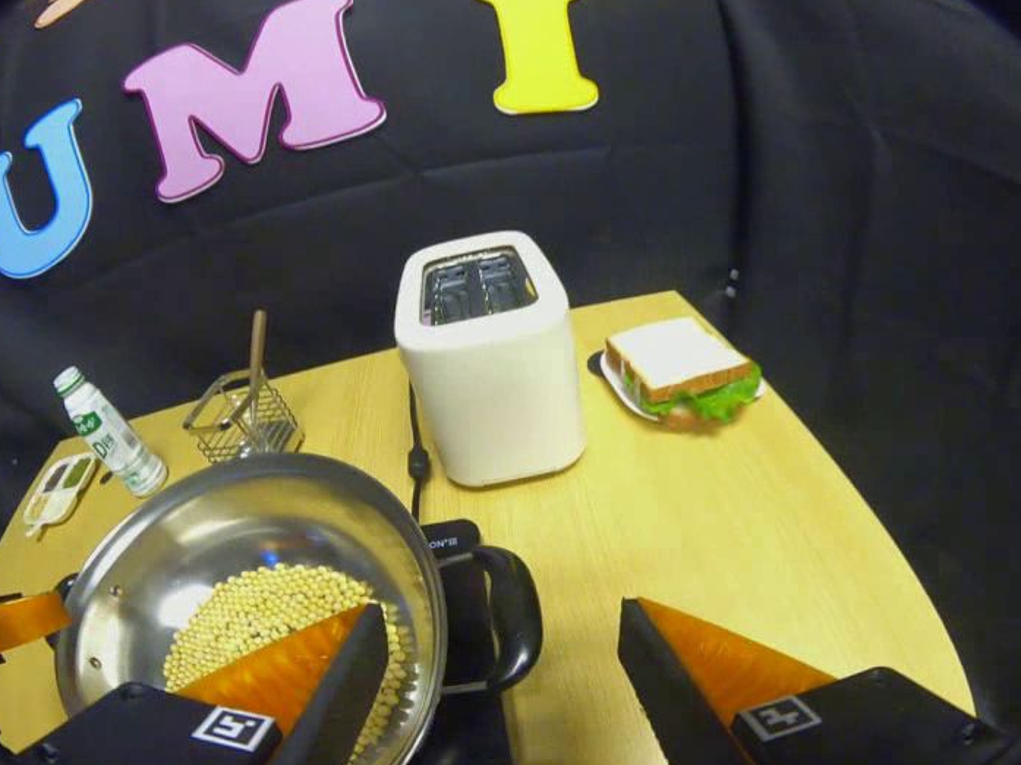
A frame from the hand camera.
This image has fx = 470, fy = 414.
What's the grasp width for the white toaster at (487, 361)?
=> 11.2 centimeters.
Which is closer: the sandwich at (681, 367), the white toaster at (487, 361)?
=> The white toaster.
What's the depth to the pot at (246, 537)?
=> 26.6 centimeters.
